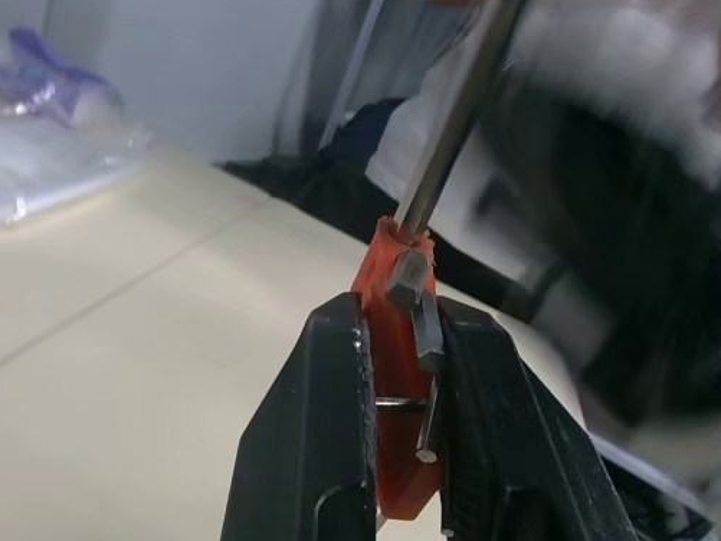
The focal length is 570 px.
Prompt: Quick sanity check: the key at (455, 110) more than 200 mm out from the camera?
A) Yes
B) No
Response: B) No

Prompt: Depth estimate for the holder at (397, 410), please.
A) 56 mm
B) 80 mm
Response: B) 80 mm

Prompt: Tell me whether point (196, 258) is closer to the camera than point (242, 471).
A) No
B) Yes
Response: A) No

Prompt: Please compute the straight-line distance between the holder at (397, 410) and the key at (455, 110).
A) 78 mm
B) 43 mm
C) 251 mm
D) 140 mm
Response: B) 43 mm

Prompt: Give me the depth of point (528, 410).
A) 67 mm
B) 116 mm
C) 198 mm
D) 39 mm
Response: A) 67 mm

Prompt: please estimate depth for point (481, 439)
A) 64 mm
B) 128 mm
Response: A) 64 mm

